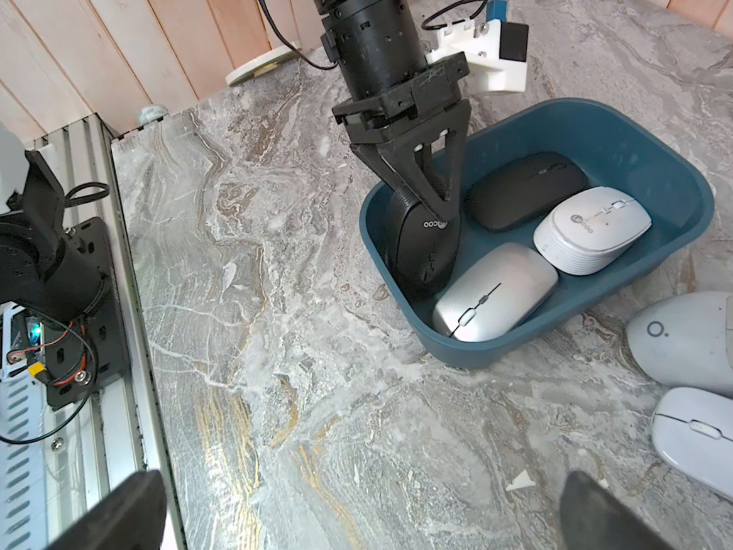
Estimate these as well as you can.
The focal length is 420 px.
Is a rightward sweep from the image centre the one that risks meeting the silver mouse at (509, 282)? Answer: Yes.
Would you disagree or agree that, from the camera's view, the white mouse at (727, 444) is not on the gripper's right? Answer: Disagree.
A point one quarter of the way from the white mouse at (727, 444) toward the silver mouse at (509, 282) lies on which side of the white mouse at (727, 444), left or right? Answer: Left.
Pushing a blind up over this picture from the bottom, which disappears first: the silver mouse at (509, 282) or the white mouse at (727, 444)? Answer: The white mouse.
